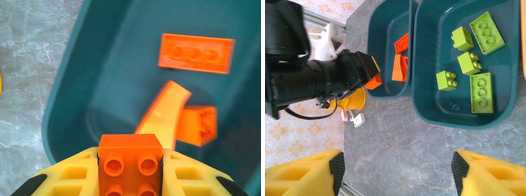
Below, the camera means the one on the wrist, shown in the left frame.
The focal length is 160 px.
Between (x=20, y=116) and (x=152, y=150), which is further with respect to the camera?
(x=20, y=116)

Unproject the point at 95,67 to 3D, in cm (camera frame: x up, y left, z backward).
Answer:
(3.1, 3.3, -16.5)

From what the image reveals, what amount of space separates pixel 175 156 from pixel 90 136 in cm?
12.3

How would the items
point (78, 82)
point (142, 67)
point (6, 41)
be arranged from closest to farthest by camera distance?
1. point (78, 82)
2. point (142, 67)
3. point (6, 41)

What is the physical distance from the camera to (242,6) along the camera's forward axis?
0.505 feet

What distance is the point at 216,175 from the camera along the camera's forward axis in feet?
0.208

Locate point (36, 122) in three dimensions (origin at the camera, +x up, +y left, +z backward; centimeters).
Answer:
(-3.1, 11.7, -20.3)

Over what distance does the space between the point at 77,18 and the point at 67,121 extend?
88mm

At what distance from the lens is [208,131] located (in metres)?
0.154

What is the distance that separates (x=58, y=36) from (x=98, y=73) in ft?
0.227

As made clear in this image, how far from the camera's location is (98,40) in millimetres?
147

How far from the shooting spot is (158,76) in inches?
6.80

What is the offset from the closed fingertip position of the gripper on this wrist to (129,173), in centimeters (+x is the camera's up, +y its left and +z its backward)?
(-0.3, 0.1, 1.4)

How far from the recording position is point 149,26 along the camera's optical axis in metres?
0.169

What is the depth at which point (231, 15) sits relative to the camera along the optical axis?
0.513 ft

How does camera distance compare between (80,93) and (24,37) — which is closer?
(80,93)

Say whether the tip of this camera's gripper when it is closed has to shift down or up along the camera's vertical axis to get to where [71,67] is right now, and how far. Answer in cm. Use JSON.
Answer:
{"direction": "up", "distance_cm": 5.9}

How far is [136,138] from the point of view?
0.087m

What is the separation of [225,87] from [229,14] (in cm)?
7.2

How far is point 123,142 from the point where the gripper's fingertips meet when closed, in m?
0.017

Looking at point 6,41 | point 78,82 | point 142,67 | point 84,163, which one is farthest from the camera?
point 6,41

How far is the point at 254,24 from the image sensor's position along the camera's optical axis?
6.06 inches

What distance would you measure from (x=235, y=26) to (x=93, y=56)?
142mm

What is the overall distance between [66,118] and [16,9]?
155 millimetres

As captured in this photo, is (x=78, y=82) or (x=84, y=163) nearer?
(x=84, y=163)

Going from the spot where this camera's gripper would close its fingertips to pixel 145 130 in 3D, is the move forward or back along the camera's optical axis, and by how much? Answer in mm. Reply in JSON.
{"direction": "forward", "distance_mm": 54}

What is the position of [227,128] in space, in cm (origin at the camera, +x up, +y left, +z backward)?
(-2.9, -9.8, -15.7)
